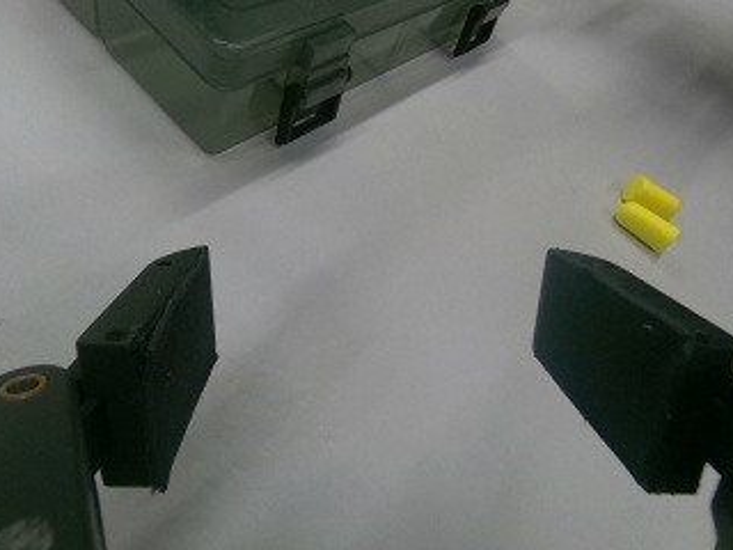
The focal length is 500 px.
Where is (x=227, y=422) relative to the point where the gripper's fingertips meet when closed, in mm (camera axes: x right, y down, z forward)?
(-37, 37, 15)

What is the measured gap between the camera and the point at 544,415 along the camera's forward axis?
165 mm

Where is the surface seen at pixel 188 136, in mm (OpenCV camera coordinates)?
(-62, -48, 168)

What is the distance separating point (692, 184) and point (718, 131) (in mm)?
68

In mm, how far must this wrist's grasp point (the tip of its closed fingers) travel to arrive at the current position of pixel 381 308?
51

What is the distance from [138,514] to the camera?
4.34 inches

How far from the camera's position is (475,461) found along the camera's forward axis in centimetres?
14.8

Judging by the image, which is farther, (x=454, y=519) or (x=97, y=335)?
(x=454, y=519)

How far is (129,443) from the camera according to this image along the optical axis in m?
0.066

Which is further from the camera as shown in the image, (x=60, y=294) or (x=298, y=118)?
(x=298, y=118)

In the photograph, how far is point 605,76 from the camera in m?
0.296

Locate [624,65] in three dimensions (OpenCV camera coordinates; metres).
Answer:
(0.154, -0.126, 0.311)

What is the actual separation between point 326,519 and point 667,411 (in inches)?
3.43

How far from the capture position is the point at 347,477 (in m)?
0.132

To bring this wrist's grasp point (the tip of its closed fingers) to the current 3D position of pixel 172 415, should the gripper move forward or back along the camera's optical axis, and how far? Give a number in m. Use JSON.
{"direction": "back", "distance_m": 0.038}

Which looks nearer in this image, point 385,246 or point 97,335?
point 97,335

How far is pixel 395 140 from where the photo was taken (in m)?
0.205

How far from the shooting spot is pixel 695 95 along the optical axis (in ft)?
1.064

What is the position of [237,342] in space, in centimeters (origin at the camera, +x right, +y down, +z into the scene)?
(-3.7, 1.9, 13.9)

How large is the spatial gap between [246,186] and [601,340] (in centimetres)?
12.2

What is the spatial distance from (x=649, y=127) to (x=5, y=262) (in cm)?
30.7

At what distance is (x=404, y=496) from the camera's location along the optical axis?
0.444 ft

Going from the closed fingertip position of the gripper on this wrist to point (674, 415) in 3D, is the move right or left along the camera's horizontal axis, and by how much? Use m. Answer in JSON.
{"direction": "right", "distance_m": 0.040}

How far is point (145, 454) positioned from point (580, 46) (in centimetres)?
32.7

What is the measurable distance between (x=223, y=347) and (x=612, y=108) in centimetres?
25.1

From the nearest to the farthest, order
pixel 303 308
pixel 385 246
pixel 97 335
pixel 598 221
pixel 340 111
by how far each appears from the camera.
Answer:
pixel 97 335, pixel 303 308, pixel 385 246, pixel 340 111, pixel 598 221

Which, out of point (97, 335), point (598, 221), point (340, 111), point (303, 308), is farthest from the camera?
point (598, 221)
